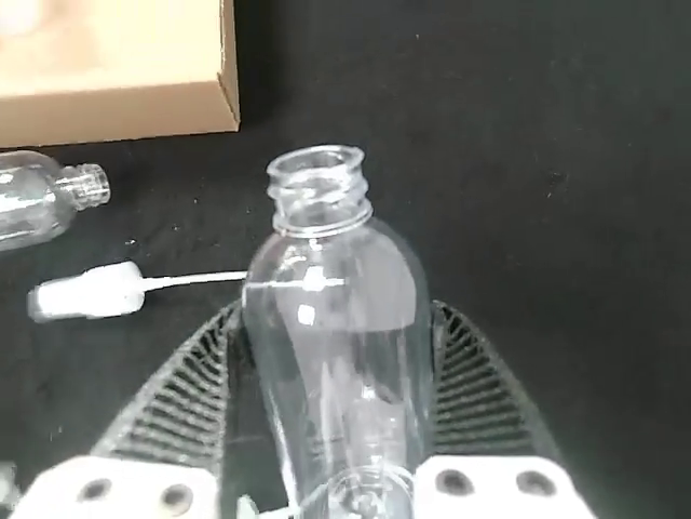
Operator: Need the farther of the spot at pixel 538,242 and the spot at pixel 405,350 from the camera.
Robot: The spot at pixel 538,242 sits farther back.
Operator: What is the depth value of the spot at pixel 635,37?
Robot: It's about 26.0 cm away.
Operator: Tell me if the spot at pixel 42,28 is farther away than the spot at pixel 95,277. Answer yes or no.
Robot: yes
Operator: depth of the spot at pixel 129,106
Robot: 21.7 cm or so.
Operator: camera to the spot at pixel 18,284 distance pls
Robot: 23.7 cm.
